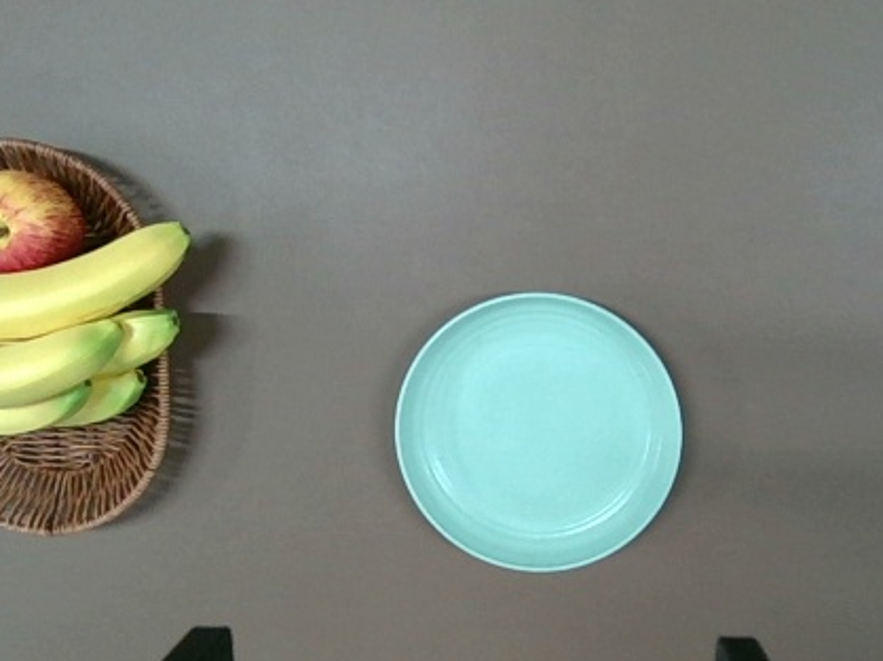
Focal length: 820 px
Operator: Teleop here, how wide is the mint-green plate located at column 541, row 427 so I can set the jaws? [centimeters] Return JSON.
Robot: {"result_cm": 19.8}
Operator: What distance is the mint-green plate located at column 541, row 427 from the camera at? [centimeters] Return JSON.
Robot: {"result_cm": 58.8}
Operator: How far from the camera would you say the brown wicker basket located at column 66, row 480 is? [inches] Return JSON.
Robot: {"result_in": 24.0}
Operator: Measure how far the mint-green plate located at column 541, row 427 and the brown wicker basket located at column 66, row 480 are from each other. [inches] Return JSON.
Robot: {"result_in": 14.1}
